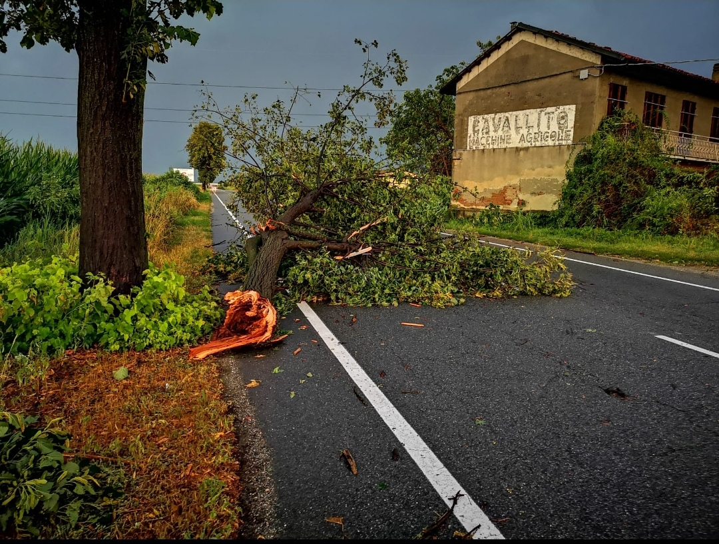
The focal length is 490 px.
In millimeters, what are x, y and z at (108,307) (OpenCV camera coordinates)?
(-2152, 302, 4191)

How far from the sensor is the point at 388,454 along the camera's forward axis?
2.89 metres

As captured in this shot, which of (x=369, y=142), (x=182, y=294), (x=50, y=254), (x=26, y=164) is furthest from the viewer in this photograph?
(x=26, y=164)

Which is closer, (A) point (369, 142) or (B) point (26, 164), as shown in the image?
(A) point (369, 142)

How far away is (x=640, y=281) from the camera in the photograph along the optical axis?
845cm

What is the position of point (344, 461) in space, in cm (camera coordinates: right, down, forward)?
(-9, 109, 282)

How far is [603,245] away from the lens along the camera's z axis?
1330 cm

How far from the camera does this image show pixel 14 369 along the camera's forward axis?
383 centimetres

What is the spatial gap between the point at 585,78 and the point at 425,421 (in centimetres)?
1866

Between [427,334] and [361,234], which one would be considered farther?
[361,234]

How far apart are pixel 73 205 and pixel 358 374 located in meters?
8.39

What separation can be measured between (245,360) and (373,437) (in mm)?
1786

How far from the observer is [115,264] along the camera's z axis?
470 centimetres

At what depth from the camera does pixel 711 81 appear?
21078 millimetres

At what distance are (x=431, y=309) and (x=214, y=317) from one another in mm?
2778

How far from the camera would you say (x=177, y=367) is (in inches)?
161

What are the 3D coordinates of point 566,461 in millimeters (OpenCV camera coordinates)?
(1186, 1084, 2807)

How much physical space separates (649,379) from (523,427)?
1.56 m

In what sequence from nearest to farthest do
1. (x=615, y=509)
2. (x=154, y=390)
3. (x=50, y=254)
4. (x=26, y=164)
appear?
1. (x=615, y=509)
2. (x=154, y=390)
3. (x=50, y=254)
4. (x=26, y=164)

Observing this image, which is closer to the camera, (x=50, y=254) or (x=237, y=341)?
(x=237, y=341)

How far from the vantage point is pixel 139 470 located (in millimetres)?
2588

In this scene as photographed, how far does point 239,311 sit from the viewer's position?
508 cm

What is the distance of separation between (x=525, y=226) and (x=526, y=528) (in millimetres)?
17522
